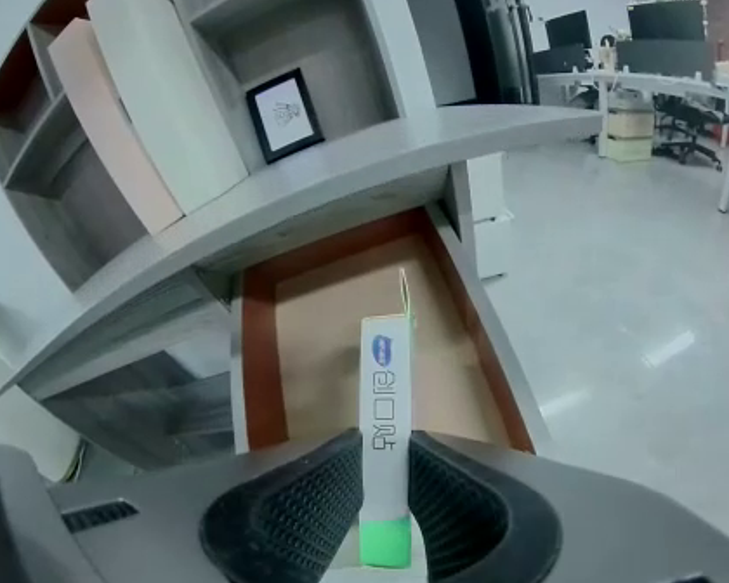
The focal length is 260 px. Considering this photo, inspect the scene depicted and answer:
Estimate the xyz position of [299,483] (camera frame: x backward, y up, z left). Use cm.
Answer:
(-6.9, -5.8, 2.1)

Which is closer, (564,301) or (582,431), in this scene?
(582,431)

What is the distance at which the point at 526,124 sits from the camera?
0.356 ft

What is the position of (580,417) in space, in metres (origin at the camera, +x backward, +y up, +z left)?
(-0.568, -0.366, -0.618)

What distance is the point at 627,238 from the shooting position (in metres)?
0.906

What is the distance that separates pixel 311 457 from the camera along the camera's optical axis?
0.085 meters

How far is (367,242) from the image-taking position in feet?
0.900

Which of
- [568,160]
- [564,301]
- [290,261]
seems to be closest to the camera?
[290,261]

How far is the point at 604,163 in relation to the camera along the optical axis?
59.20 inches

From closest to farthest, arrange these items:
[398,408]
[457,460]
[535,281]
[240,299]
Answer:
[457,460]
[398,408]
[240,299]
[535,281]

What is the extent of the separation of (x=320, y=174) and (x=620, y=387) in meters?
0.971

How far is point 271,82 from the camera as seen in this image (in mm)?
416

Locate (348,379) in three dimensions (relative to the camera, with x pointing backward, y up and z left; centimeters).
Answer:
(-22.1, -7.6, 1.5)

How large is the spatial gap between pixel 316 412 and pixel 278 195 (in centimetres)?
17.4

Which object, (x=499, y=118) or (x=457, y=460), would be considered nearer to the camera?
(x=457, y=460)

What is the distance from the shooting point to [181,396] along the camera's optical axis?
681mm

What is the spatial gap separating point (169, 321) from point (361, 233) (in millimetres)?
207

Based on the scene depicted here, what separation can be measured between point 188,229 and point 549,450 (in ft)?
0.928

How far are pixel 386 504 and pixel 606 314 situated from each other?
1.069 meters

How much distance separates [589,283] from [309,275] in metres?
1.107

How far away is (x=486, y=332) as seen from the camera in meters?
0.154

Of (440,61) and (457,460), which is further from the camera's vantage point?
(440,61)

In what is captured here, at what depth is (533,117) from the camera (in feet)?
0.389
